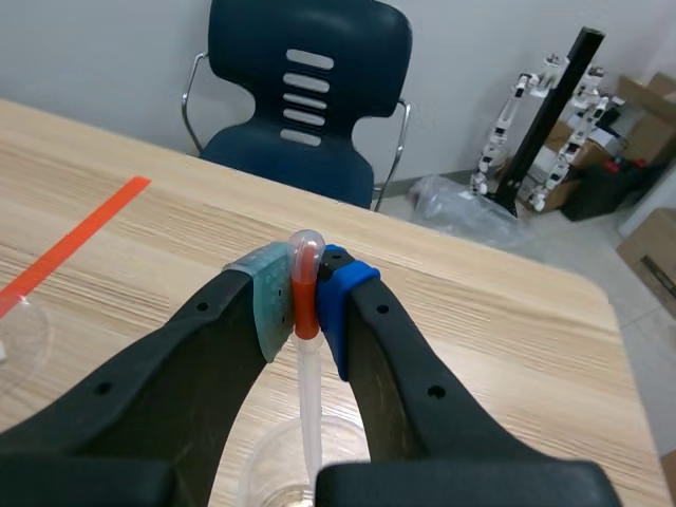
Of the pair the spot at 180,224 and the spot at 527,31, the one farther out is the spot at 527,31.
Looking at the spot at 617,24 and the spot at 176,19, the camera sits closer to the spot at 176,19.
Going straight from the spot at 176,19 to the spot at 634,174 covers 185 cm.
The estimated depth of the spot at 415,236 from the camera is 47 cm.
